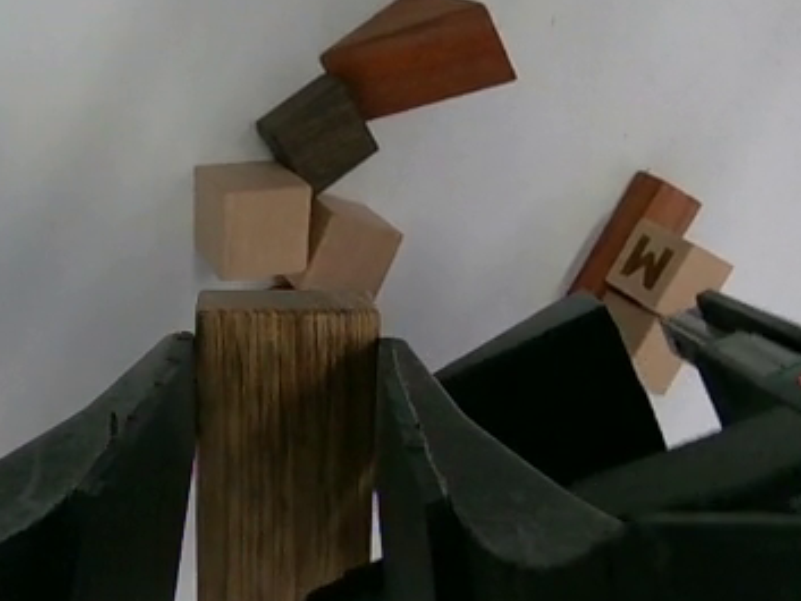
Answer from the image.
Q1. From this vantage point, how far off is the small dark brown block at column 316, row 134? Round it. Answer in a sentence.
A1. From the lens, the small dark brown block at column 316, row 134 is about 12 in away.

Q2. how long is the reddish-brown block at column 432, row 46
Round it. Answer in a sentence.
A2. Lengthwise, the reddish-brown block at column 432, row 46 comes in at around 2 in.

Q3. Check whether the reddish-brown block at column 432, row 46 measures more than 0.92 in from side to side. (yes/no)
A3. Yes

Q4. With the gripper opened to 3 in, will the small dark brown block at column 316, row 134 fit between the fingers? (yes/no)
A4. Yes

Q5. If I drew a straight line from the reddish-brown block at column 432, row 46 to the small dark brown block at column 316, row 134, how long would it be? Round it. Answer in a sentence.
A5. The real-world distance between the reddish-brown block at column 432, row 46 and the small dark brown block at column 316, row 134 is approximately 2 in.

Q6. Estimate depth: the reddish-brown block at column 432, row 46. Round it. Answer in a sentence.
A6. The range from the camera to the reddish-brown block at column 432, row 46 is 11 in.

